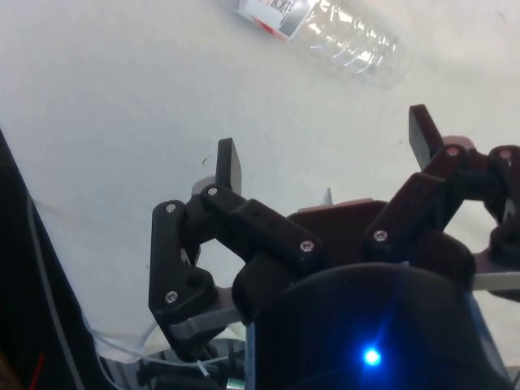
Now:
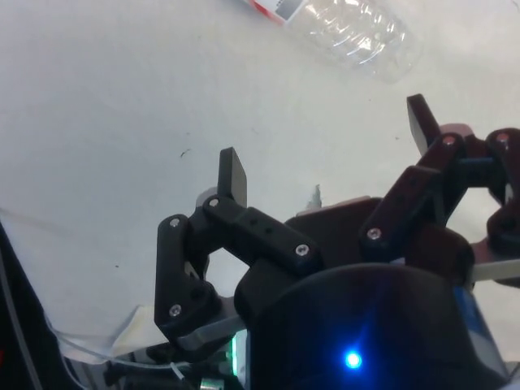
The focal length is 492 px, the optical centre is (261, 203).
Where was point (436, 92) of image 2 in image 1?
[434, 97]
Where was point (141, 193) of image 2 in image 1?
[168, 198]
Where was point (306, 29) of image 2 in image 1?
[307, 44]
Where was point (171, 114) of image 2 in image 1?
[193, 124]
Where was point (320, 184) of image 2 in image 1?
[331, 188]
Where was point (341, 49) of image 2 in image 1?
[340, 61]
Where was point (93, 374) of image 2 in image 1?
[127, 373]
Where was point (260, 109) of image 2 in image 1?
[272, 118]
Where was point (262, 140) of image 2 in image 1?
[276, 146]
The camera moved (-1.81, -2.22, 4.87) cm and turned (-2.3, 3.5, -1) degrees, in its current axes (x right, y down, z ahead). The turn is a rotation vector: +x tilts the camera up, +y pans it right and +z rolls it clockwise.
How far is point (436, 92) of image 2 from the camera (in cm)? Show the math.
In image 1: (434, 97)
Lens distortion: small
Without the rotation = (434, 97) rotated by (2.3, -3.5, 1) degrees = (404, 81)
Parallax in x = 404 - 436 = -32 px
Pixels from centre = 404 - 261 = 143 px
Depth = (focal length · move right - pixels from centre · move ahead) / parallax = (492 · (-1.81) - 143 · 4.87) / (-32) = (-890.52 - 696.41) / (-32) = -1586.93 / (-32) = 49.6 cm
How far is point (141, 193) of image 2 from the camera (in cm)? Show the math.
In image 1: (168, 198)
Lens distortion: small
Without the rotation = (168, 198) rotated by (2.3, -3.5, 1) degrees = (137, 176)
Parallax in y = 176 - 193 = -17 px
Pixels from centre = 176 - 203 = -27 px
Depth = (focal length · move down - pixels from centre · move ahead) / parallax = (492 · (-2.22) - (-27) · 4.87) / (-17) = (-1092.24 - (-131.49)) / (-17) = -960.75 / (-17) = 56.5 cm
